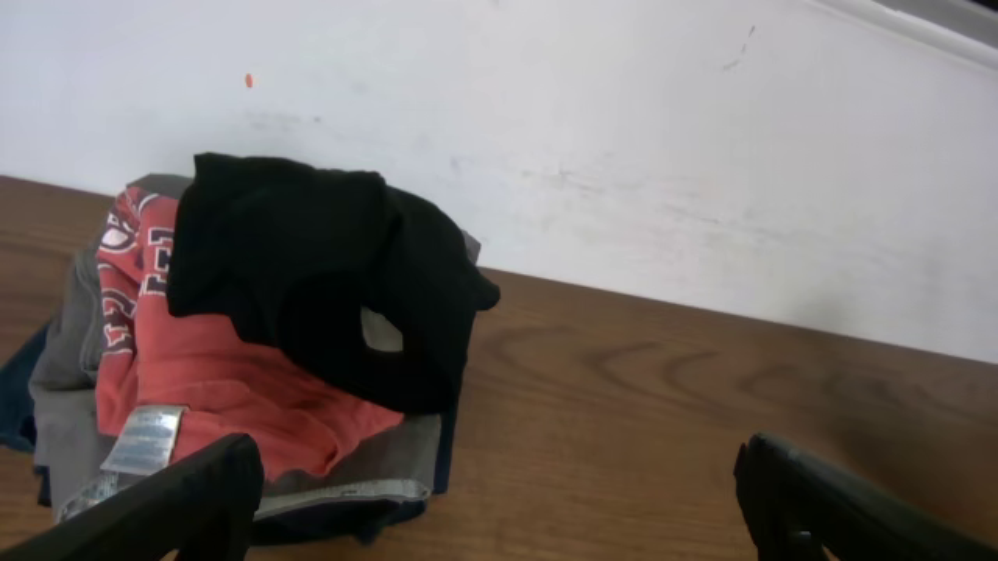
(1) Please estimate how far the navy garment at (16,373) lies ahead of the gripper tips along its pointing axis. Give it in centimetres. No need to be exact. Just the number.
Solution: 21
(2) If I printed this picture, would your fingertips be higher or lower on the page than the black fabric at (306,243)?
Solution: lower
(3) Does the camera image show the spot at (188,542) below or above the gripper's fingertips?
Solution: below
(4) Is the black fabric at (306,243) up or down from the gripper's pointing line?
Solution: down
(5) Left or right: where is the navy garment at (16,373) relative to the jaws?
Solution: left
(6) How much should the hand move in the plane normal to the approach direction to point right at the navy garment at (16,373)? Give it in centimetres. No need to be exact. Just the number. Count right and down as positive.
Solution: [-33, 14]
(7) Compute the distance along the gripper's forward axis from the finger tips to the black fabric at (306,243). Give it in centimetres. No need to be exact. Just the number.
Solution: 18
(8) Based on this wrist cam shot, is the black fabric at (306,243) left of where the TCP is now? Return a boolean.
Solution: true
